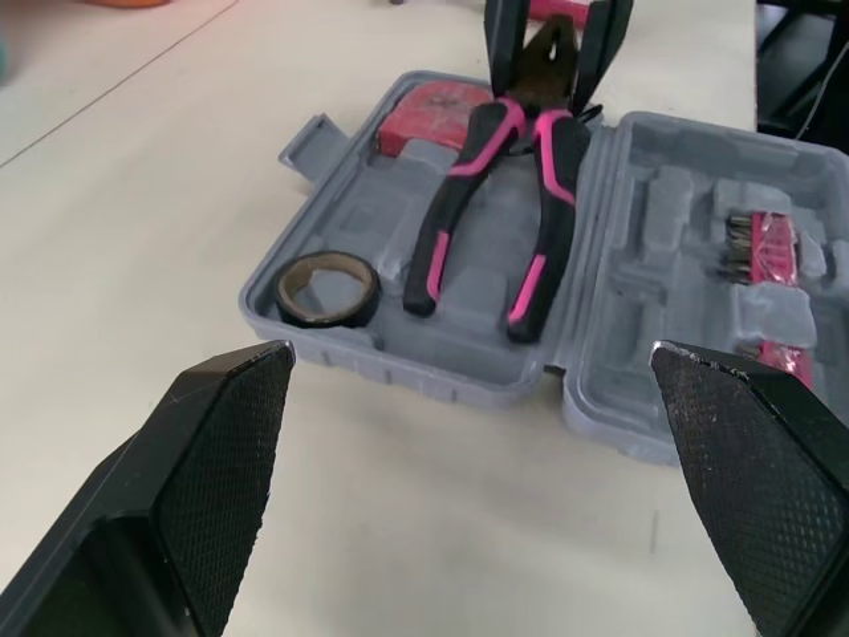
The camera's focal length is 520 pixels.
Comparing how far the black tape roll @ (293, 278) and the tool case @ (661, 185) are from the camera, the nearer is the black tape roll.
